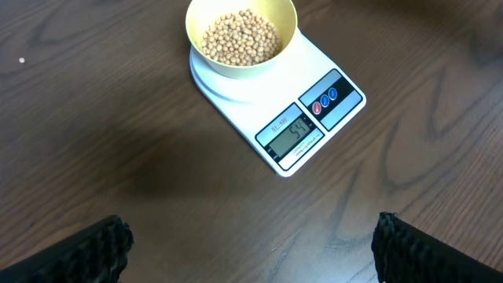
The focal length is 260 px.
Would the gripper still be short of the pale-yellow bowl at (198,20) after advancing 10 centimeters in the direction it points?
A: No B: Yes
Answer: B
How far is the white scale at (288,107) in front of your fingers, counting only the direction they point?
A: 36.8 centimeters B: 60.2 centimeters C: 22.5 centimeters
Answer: C
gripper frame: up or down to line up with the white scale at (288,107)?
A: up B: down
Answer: B
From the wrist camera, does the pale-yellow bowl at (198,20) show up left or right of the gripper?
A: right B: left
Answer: B
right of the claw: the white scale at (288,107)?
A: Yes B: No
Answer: A
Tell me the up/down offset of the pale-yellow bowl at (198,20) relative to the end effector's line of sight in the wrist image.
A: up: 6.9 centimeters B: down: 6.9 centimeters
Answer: A
